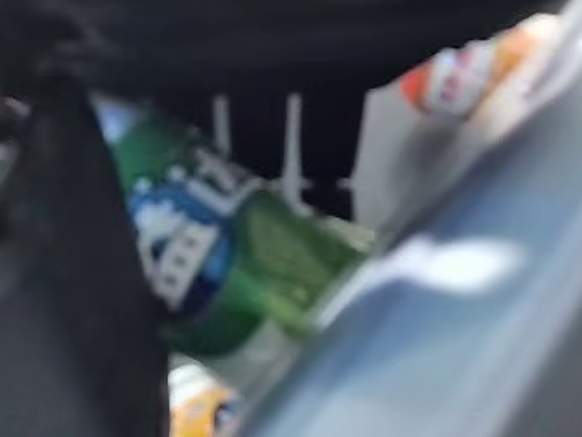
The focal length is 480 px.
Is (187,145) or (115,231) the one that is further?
(187,145)

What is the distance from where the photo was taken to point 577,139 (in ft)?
0.265

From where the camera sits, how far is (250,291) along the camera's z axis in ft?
0.286

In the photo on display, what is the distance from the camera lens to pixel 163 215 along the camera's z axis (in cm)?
8.8

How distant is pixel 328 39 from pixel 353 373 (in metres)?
0.044

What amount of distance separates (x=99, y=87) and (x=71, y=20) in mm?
17

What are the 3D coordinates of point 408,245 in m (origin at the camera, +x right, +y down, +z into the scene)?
(0.018, 0.004, 0.076)

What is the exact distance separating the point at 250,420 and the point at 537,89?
80mm

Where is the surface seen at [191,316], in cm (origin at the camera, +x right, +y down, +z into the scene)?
(-1.8, 1.8, 8.7)

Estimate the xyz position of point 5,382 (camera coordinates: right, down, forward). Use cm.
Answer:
(-3.6, 2.1, 5.9)

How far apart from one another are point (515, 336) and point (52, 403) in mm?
60

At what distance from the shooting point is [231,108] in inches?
4.56

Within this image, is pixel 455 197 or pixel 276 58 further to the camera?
pixel 455 197

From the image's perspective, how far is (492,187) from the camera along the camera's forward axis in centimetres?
8.2

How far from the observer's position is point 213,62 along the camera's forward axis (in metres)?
0.058

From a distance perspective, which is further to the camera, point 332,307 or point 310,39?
point 332,307

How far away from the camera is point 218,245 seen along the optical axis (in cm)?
8.7

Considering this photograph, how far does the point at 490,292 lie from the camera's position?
0.226 feet

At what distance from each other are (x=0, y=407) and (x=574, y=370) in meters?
0.072

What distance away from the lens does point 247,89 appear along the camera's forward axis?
2.64 inches
